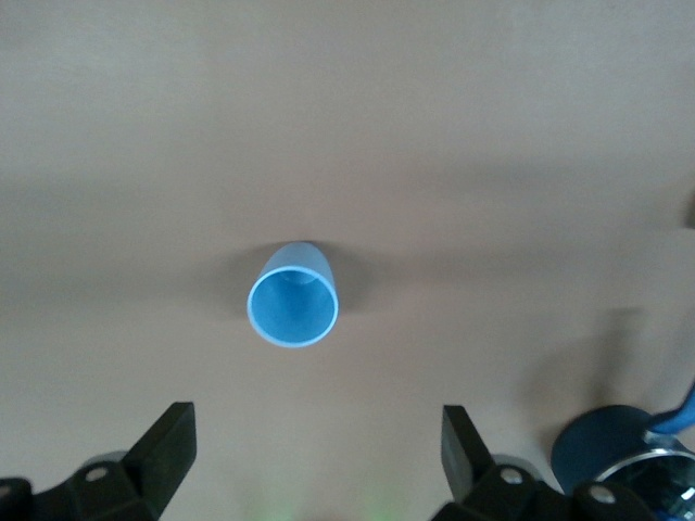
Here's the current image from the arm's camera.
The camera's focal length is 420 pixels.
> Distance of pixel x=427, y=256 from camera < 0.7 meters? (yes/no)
yes
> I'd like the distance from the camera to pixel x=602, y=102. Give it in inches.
approximately 16.3 inches
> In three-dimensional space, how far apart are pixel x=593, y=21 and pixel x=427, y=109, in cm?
approximately 16.9 centimeters
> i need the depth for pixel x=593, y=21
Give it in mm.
approximately 386 millimeters
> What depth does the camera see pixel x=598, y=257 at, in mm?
approximately 476 millimeters
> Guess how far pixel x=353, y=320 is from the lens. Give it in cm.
approximately 49.3 centimeters
